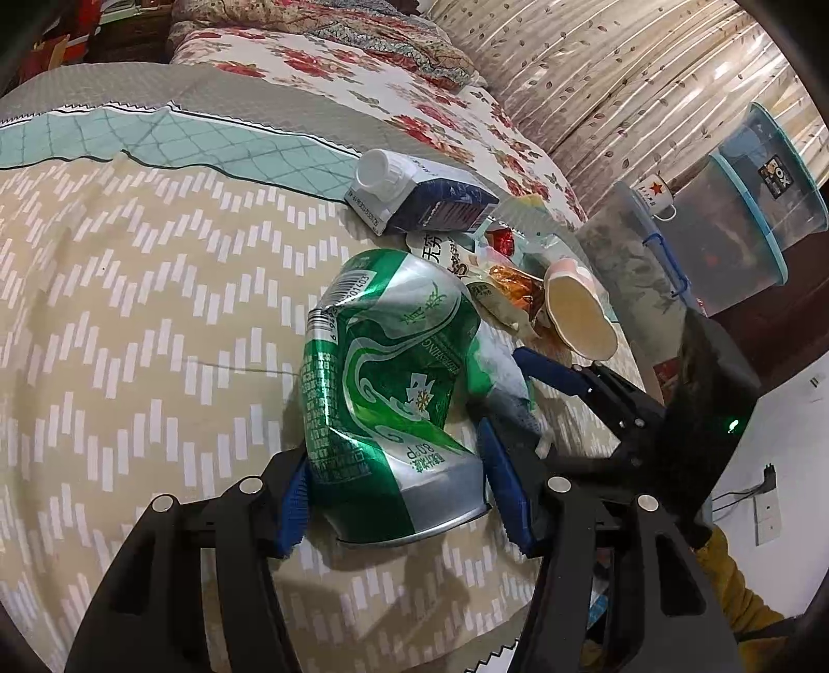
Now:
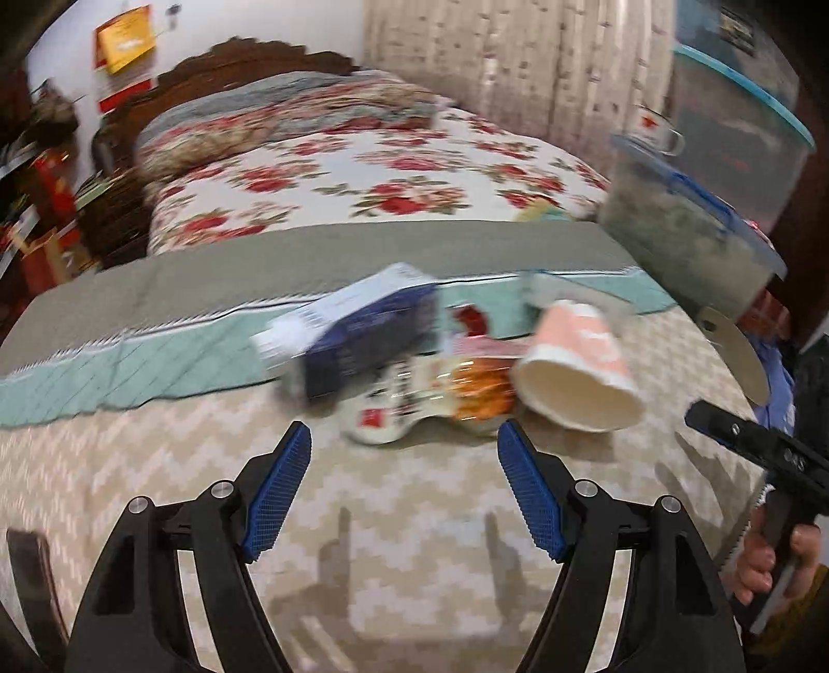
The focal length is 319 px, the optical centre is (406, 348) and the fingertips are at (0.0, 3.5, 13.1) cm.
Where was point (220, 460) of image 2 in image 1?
[277, 246]
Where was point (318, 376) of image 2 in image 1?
[410, 211]
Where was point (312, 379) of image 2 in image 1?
[402, 212]
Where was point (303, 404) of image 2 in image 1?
[380, 230]
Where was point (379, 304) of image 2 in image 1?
[466, 187]
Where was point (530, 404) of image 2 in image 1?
[547, 312]
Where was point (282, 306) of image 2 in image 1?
[347, 154]
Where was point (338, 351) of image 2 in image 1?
[434, 202]
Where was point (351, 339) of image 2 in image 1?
[445, 199]
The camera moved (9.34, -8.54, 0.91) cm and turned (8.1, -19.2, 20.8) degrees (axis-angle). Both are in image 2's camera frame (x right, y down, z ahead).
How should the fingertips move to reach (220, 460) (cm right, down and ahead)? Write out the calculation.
In image 1: (277, 246)
Lens distortion: too large to triangulate
Estimated depth ≈ 16.9 cm
Right of the camera ≈ -11.9 cm
Down from the camera ≈ 7.1 cm
Offset = (right, down, depth) - fingertips = (-11.9, 7.1, 16.9) - (0.0, 3.5, 13.1) = (-11.9, 3.6, 3.8) cm
If I closed now, would that point be between the fingertips? no
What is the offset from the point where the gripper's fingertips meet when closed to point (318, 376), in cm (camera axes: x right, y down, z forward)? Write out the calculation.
In image 1: (410, 211)
Lens distortion: small
Without the rotation = (410, 211) rotated by (-8.1, 19.2, -20.8) degrees = (474, 245)
Shift in x = 474 - 318 = 156 px
Pixels from centre = 474 - 406 = 68 px
Depth = (focal length · move right - pixels from centre · move ahead) / shift = (319 · 9.34 - 68 · 0.91) / 156 = (2979.46 - 61.88) / 156 = 2917.58 / 156 = 18.7 cm
Right of the camera ≈ -5.3 cm
Down from the camera ≈ 1.7 cm
Offset = (right, down, depth) - fingertips = (-5.3, 1.7, 18.7) - (0.0, 3.5, 13.1) = (-5.3, -1.8, 5.6) cm
If I closed now, would that point be between the fingertips? no
